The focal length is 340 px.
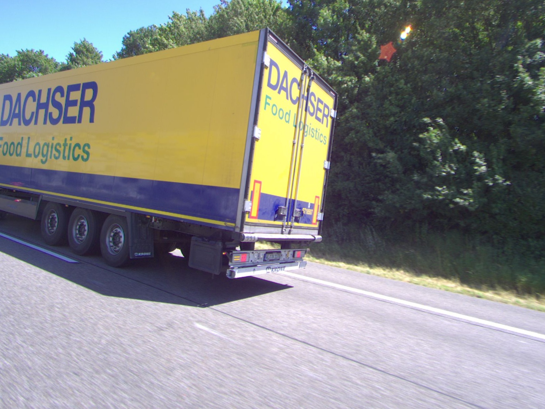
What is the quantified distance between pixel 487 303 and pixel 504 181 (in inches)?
194

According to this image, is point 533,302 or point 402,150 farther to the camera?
point 402,150

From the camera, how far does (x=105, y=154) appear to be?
696cm

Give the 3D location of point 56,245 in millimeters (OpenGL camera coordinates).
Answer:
(-5260, -959, -8436)

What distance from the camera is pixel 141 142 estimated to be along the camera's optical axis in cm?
631

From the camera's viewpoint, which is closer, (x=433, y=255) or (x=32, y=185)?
(x=32, y=185)

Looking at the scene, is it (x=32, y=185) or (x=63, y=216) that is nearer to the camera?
(x=63, y=216)

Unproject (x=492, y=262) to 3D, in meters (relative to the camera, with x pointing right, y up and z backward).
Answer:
(7.85, -2.00, -11.55)

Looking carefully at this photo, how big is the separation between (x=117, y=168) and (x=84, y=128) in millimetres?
1594

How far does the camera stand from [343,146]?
5.43 meters

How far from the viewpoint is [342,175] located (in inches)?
219

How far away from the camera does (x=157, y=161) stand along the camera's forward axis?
602 centimetres

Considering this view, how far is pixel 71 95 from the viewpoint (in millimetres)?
7900

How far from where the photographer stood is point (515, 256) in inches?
457

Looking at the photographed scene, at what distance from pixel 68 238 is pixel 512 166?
47.0ft

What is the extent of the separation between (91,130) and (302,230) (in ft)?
17.6

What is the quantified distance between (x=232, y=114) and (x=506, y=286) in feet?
32.7

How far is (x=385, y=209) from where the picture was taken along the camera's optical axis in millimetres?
14057

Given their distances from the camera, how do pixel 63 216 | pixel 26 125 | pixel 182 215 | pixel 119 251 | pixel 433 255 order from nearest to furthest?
pixel 182 215, pixel 119 251, pixel 63 216, pixel 26 125, pixel 433 255

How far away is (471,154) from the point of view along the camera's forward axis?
40.0 feet

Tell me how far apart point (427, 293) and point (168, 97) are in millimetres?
7240

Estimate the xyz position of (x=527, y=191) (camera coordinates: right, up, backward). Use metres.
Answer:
(9.07, 0.44, -11.56)

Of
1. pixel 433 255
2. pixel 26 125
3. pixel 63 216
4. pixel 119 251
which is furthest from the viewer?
pixel 433 255
